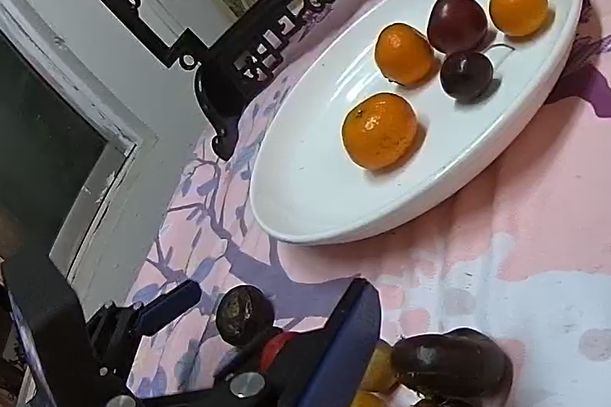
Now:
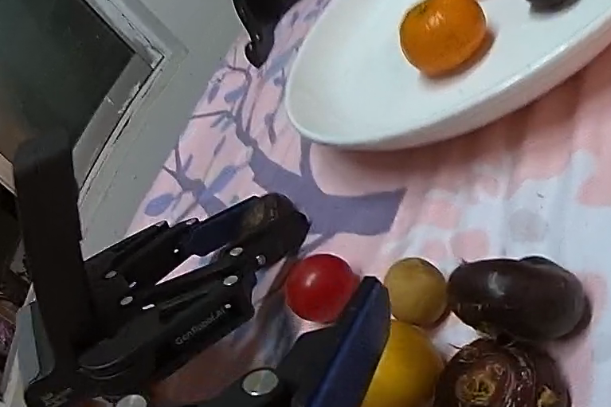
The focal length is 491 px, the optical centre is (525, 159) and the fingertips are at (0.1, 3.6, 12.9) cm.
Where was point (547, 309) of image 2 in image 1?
[472, 371]
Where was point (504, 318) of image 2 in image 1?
[435, 382]
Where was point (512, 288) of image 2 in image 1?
[437, 358]
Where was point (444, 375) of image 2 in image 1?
out of view
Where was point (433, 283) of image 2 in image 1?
[384, 356]
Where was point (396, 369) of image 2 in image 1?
out of view
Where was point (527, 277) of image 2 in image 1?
[449, 348]
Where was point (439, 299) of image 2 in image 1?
[389, 370]
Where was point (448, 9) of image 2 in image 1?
[381, 111]
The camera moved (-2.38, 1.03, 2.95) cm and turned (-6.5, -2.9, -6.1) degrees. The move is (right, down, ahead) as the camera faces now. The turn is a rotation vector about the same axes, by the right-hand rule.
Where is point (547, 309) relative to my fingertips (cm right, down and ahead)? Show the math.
In image 1: (472, 371)
Lens distortion: too large to triangulate
Depth ~ 13.3 cm
Right of the camera = (x - centre x) * depth / focal length = (547 - 525) * 13.3 / 491 = 0.6 cm
Down from the camera = (y - centre y) * depth / focal length = (309 - 159) * 13.3 / 491 = 4.1 cm
From the fingertips = (right, down, depth) - fingertips = (0.6, 4.1, 13.3) - (0.1, 3.6, 12.9) = (0.5, 0.5, 0.4) cm
Would closing now pinch that exact spot? yes
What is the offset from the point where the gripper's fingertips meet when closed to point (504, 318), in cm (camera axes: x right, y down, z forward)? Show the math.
In image 1: (435, 382)
Lens distortion: too large to triangulate
Depth ~ 13.3 cm
Right of the camera ~ -0.6 cm
Down from the camera ~ 4.5 cm
From the fingertips = (right, down, depth) - fingertips = (-0.6, 4.5, 13.3) - (0.1, 3.6, 12.9) = (-0.7, 0.9, 0.4) cm
Would closing now pinch that exact spot? yes
